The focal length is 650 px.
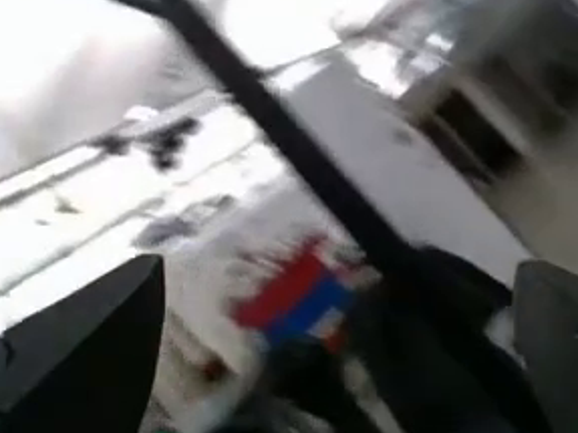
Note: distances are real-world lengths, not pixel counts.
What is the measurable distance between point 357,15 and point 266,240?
5.497 ft

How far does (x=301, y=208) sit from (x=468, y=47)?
203.5 centimetres

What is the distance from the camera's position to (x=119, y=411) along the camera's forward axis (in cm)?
8.7

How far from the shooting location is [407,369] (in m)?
2.23

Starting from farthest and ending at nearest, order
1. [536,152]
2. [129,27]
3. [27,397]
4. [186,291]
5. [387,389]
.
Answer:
[536,152] → [186,291] → [129,27] → [387,389] → [27,397]

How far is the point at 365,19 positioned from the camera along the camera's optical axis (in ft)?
14.60

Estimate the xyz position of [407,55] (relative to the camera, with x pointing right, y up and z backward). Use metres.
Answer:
(0.889, 1.208, -4.835)

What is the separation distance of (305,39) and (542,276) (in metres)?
4.23

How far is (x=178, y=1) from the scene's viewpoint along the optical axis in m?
0.69

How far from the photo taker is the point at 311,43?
4.20 meters

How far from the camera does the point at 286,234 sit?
13.559 ft

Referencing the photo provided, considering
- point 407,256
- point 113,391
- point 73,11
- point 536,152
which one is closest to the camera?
point 113,391

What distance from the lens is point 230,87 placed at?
2.256 ft

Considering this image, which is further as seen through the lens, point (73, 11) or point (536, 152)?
point (536, 152)

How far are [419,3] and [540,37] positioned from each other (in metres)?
1.00

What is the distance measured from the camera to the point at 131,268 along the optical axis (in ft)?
0.33

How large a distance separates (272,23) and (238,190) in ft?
3.56

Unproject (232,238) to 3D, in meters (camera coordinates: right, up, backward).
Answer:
(-0.350, -0.132, -4.081)

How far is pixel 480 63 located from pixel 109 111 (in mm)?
2924

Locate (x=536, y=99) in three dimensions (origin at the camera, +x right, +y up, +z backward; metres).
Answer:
(1.904, 0.901, -4.991)

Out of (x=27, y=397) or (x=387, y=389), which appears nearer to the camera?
(x=27, y=397)

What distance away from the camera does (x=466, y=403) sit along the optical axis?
2.10m

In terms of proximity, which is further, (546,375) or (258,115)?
(258,115)
